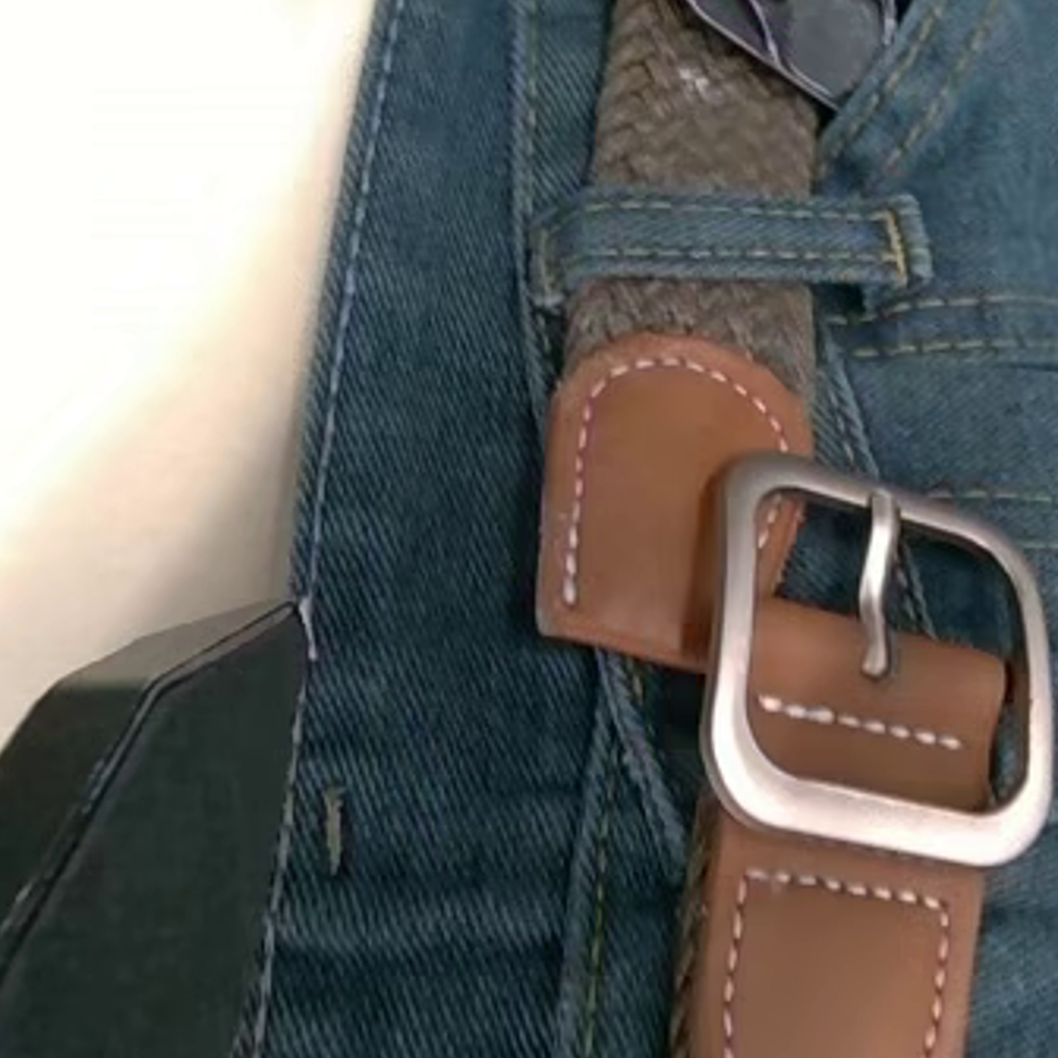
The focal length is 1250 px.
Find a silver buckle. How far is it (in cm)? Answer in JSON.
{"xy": [769, 798], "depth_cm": 11.6}
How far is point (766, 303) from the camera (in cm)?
14.0
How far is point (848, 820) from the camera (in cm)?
11.7
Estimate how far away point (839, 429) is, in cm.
14.4
